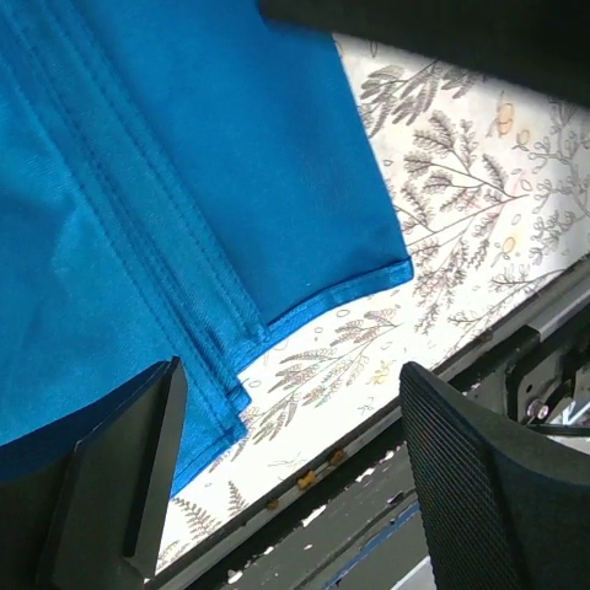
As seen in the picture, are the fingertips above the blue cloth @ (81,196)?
No.
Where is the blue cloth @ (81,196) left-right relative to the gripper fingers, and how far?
57 millimeters to the left.
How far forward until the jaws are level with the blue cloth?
33 millimeters.
